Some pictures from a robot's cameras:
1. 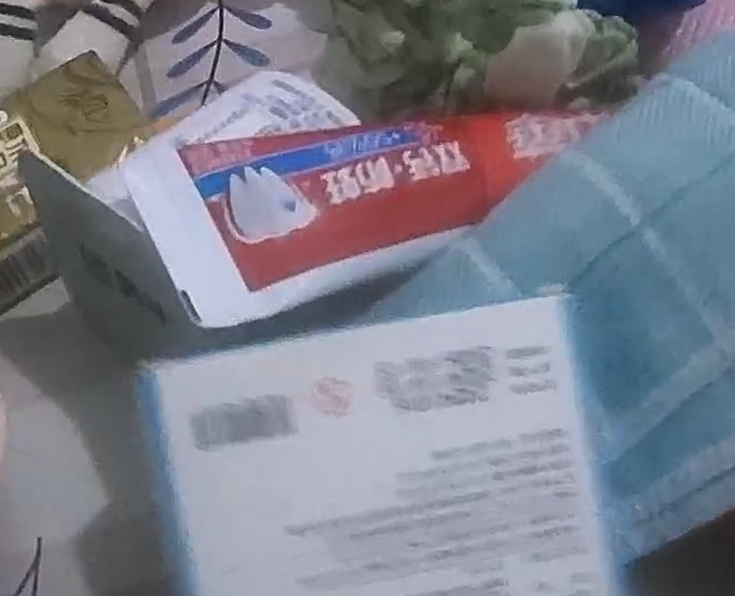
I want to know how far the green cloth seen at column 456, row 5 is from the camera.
Approximately 183 millimeters.
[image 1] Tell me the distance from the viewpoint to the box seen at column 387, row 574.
Approximately 119 millimeters.
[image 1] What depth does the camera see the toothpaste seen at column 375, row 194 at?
Approximately 160 millimeters.
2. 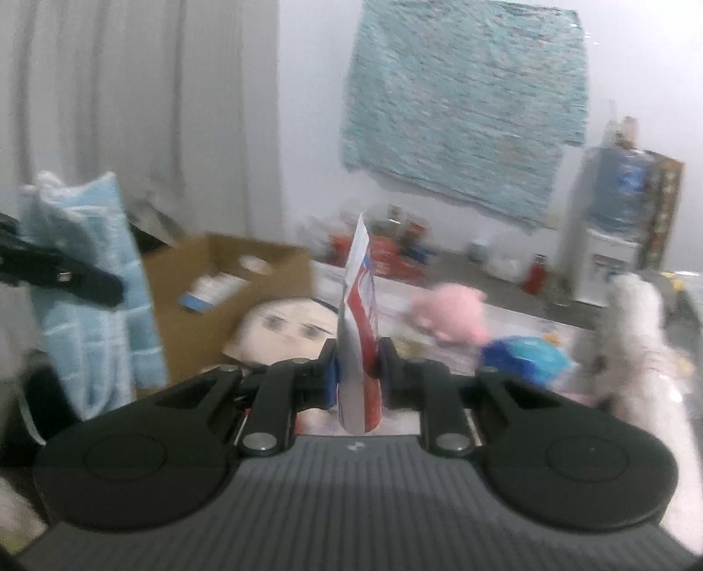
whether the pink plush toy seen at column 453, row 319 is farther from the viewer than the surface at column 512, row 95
No.
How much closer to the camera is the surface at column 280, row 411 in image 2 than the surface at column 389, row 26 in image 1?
116 millimeters.
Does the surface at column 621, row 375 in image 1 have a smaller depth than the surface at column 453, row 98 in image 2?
Yes.
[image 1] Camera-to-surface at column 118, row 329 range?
Approximately 195 millimeters.
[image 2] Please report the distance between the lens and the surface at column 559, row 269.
Approximately 1397 millimeters.
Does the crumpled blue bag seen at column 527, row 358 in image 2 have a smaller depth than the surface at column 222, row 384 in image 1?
No.
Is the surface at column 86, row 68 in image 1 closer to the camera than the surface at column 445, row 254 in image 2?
Yes.
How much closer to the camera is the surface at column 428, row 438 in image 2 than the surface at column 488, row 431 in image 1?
60 millimeters.
